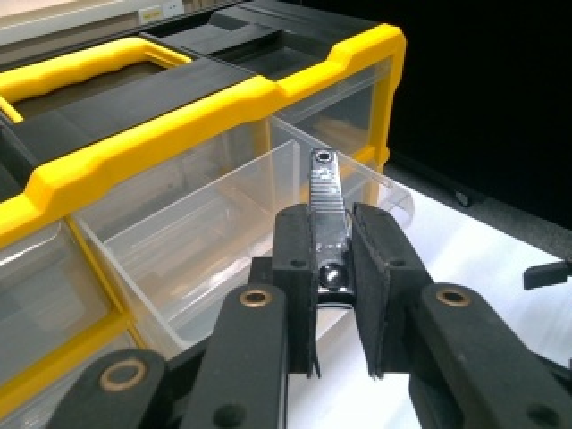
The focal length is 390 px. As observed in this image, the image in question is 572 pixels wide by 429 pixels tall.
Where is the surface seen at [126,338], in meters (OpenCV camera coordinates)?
(-0.096, 0.075, 0.233)

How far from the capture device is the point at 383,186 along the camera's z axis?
18.7 centimetres

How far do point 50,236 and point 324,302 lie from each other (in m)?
0.135

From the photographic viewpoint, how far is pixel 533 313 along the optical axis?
45.7 cm

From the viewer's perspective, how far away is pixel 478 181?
3.962ft

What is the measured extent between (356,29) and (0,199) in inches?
9.69

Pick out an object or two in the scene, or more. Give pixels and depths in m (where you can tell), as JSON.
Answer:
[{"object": "nail clipper", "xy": [322, 179]}, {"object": "open drawer", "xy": [206, 233], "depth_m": 0.206}]

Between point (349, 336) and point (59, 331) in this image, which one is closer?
point (59, 331)

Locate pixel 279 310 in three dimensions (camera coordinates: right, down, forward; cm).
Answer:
(-0.1, 1.7, 6.8)

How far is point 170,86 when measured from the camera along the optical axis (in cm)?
21.9

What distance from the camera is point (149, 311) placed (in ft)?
0.454

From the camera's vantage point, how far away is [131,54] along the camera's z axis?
11.03 inches

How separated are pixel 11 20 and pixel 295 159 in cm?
122.8

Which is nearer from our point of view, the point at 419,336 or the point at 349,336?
the point at 419,336

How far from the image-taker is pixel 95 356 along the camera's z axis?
0.731 ft

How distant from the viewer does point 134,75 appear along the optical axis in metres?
0.272

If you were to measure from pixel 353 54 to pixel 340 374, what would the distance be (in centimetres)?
31.9

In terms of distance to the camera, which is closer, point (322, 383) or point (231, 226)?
point (231, 226)
